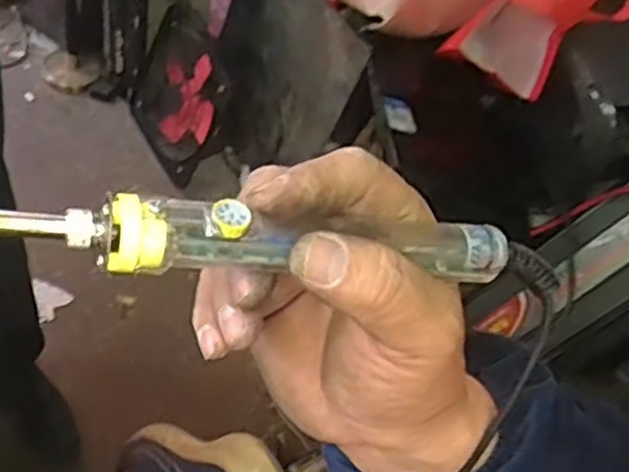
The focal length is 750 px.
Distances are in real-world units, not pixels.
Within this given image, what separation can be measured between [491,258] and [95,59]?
1.71 metres

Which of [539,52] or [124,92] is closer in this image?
[539,52]

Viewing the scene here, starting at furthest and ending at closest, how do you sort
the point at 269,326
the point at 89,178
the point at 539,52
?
the point at 89,178, the point at 539,52, the point at 269,326

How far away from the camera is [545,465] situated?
32.1cm

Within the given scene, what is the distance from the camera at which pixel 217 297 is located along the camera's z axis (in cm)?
28.3

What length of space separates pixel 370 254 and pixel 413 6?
118.3 centimetres

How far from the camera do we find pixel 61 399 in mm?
1252

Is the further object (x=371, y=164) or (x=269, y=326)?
(x=269, y=326)

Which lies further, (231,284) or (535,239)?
(535,239)

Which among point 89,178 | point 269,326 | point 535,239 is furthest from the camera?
point 89,178

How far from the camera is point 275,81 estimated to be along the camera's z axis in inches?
63.09

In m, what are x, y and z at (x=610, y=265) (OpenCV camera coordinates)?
(0.471, 0.054, 1.348)

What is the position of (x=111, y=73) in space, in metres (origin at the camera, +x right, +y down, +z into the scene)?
(-0.495, -0.390, 1.768)

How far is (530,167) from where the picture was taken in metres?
1.34

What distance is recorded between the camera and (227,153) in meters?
1.74

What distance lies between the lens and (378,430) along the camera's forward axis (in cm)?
30.3

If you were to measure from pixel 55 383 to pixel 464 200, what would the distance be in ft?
2.65

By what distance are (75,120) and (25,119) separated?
0.394ft

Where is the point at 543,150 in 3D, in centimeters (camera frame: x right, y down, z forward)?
(35.1, -13.1, 130.3)

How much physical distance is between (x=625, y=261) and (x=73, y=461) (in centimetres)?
97.8

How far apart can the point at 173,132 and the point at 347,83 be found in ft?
1.51

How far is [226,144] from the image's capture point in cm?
174.5

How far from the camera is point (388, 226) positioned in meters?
0.28
